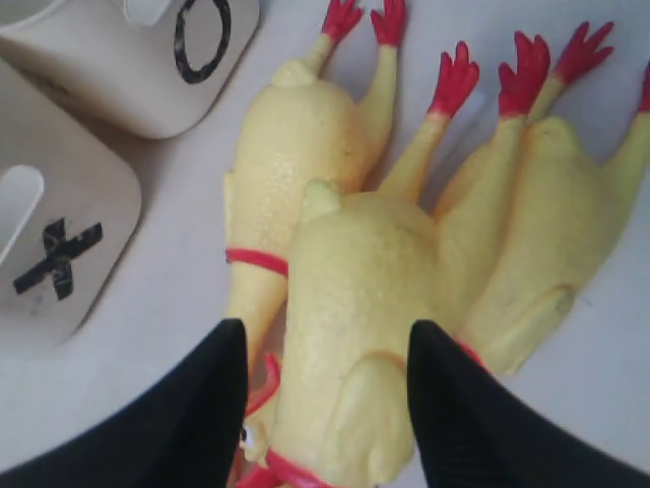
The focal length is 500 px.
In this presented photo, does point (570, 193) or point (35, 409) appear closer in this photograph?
point (570, 193)

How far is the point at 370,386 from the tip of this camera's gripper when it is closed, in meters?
0.077

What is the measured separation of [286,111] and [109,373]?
8.55 inches

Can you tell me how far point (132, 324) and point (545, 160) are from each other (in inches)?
11.14

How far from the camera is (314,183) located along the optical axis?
0.213 meters

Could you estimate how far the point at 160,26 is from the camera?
0.315 m

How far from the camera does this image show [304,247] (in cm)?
20.2

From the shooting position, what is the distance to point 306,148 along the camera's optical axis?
0.279 m

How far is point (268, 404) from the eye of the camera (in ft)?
0.865

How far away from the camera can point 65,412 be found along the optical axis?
13.52 inches

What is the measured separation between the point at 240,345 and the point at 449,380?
1.77 inches

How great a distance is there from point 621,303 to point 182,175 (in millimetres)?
301

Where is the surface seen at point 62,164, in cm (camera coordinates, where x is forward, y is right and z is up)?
(29.7, -15.4, 3.3)

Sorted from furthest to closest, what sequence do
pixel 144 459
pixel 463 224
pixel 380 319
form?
pixel 463 224, pixel 380 319, pixel 144 459

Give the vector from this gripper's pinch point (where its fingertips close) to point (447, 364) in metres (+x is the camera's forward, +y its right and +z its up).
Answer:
(-0.026, 0.021, 0.005)

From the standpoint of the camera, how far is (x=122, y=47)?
0.300m

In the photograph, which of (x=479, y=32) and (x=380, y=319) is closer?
(x=380, y=319)

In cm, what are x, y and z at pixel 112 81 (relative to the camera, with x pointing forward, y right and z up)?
(32.0, -13.5, 8.8)

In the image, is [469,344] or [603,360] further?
[603,360]

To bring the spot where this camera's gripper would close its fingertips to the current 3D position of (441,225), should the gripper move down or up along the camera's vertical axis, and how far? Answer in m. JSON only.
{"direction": "up", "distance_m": 0.030}

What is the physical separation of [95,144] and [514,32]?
291mm

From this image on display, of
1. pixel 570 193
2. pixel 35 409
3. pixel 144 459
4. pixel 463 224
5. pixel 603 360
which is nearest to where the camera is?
pixel 144 459

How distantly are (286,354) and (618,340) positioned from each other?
180 millimetres

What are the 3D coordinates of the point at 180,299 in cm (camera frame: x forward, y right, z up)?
(34.8, -10.0, -5.4)

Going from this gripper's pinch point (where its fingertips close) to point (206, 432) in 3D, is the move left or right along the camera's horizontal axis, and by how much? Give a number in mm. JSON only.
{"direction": "left", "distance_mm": 22}

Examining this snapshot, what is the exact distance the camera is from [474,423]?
76mm

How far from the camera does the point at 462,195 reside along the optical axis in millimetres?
231
